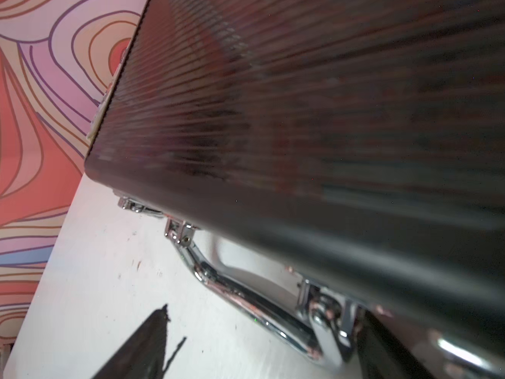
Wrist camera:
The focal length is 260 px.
The gripper tips — how far from the handle located at (251, 305)?
=> 35 millimetres
